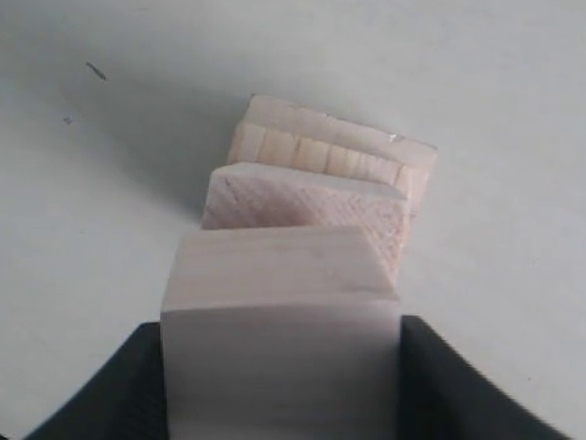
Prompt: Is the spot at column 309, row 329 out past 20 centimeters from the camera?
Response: No.

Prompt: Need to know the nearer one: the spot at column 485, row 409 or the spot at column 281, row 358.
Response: The spot at column 485, row 409.

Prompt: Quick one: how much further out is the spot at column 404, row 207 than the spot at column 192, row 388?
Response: 3.8 centimeters.

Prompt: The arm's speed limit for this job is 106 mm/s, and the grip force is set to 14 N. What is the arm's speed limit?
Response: The arm's speed limit is 106 mm/s.

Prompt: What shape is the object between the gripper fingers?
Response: Block-shaped, with flat faces

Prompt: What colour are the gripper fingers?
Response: Black or dark grey

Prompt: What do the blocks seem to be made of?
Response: Wood

